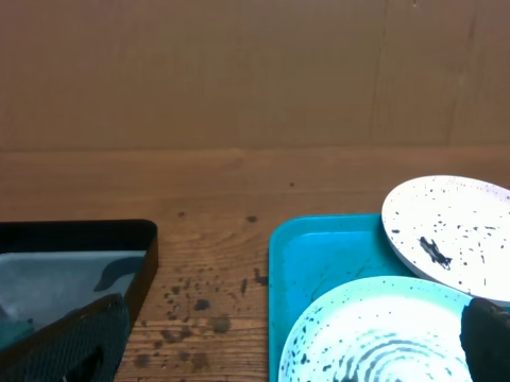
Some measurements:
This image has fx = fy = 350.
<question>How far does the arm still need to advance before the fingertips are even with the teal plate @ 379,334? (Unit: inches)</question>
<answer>roughly 4.9 inches</answer>
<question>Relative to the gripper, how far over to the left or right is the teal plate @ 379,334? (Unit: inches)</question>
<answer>right by 2.7 inches</answer>
